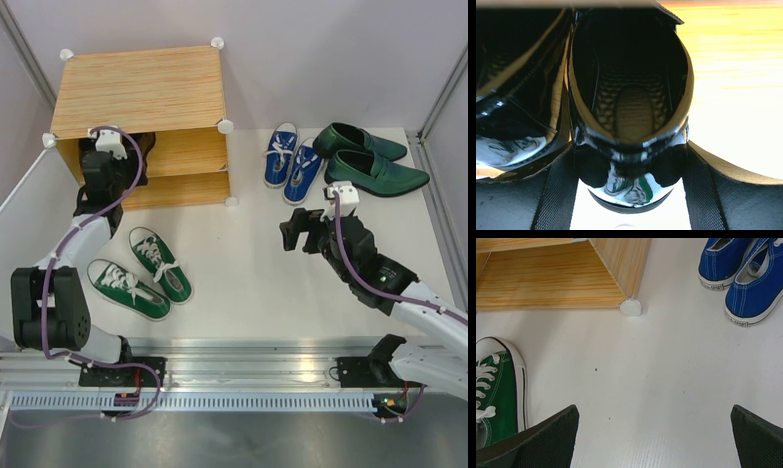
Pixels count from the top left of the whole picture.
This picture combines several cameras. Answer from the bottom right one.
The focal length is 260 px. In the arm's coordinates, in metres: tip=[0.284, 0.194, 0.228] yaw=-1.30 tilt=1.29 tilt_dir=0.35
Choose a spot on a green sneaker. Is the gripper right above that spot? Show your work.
Green sneaker: at (492, 388)
Spot straight below the gripper: (701, 455)
Error right in the picture: about -0.318 m
Error up in the picture: about 0.109 m
Picture right, in the arm's axes = (cos(yaw), sin(yaw)) = (cos(-1.30), sin(-1.30)) = (0.267, -0.964)
Picture up, in the arm's axes = (-sin(yaw), cos(yaw)) = (0.964, 0.267)
Move = error right * picture right + error up * picture up = -0.318 * (0.267, -0.964) + 0.109 * (0.964, 0.267) = (0.020, 0.336) m
Goal = tip + move = (0.284, 0.194) + (0.020, 0.336) = (0.304, 0.530) m
Distance to move = sqrt(0.020^2 + 0.336^2) = 0.337 m
Lined up (within 0.02 m)? 0.337 >= 0.02, so no
